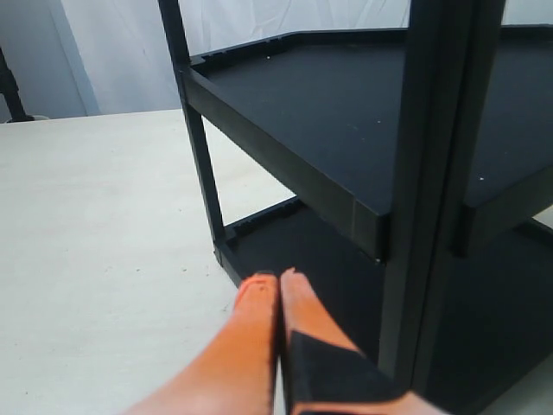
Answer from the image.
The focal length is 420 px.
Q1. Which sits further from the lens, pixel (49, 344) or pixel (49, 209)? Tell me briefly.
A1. That's pixel (49, 209).

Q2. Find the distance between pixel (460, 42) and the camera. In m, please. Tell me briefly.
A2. Close to 0.116m.

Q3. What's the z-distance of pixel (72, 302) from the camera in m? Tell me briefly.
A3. Looks like 0.369m.

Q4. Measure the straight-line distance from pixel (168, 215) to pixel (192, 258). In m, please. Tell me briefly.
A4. I'd say 0.083m.

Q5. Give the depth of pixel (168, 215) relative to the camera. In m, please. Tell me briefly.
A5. Roughly 0.471m from the viewpoint.

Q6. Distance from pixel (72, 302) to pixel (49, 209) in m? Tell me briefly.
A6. Looks like 0.167m.

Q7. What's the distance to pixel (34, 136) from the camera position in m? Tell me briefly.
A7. It's 0.672m away.

